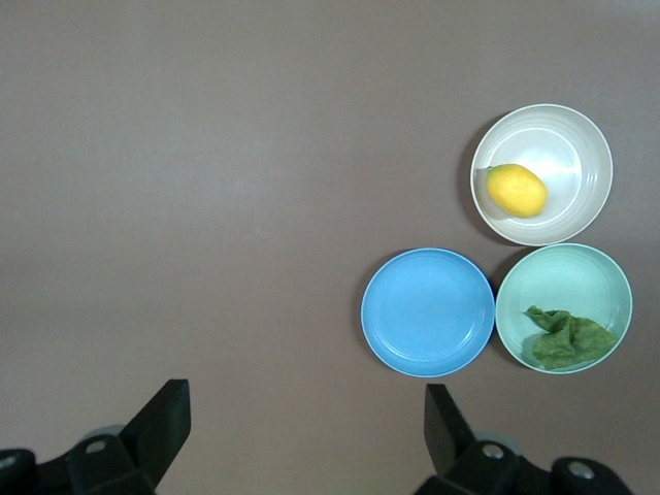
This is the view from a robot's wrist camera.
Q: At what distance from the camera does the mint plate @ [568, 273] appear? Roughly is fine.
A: Roughly 59 cm
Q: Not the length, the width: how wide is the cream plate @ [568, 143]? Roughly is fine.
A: Roughly 20 cm
